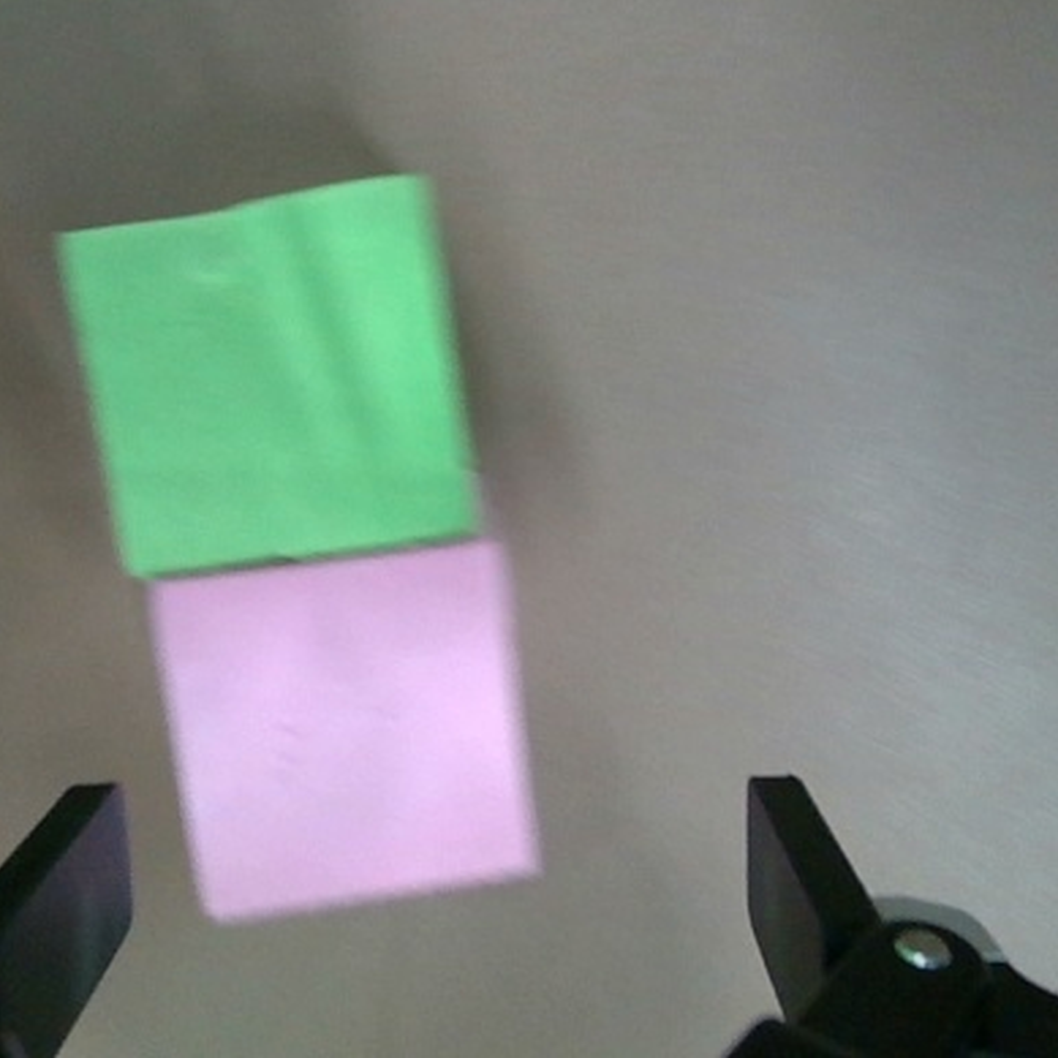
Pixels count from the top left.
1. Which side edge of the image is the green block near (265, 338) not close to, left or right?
Right.
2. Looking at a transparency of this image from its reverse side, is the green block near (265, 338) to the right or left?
Right.
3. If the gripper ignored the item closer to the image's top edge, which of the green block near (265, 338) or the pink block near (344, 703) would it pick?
The pink block.
